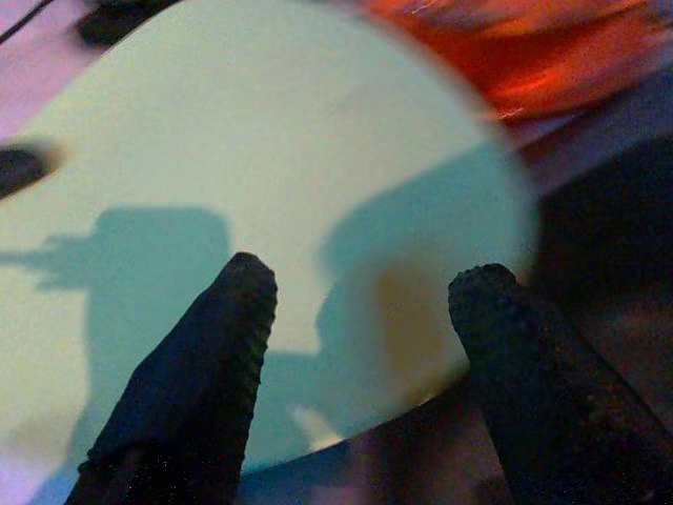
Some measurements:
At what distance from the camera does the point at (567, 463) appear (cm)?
approx. 6.1 cm
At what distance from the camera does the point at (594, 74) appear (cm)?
approx. 26.4 cm
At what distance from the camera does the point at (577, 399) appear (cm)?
approx. 6.1 cm
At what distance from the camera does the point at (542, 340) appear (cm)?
approx. 6.9 cm
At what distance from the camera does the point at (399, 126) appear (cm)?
approx. 16.9 cm
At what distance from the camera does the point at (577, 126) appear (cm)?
approx. 26.2 cm
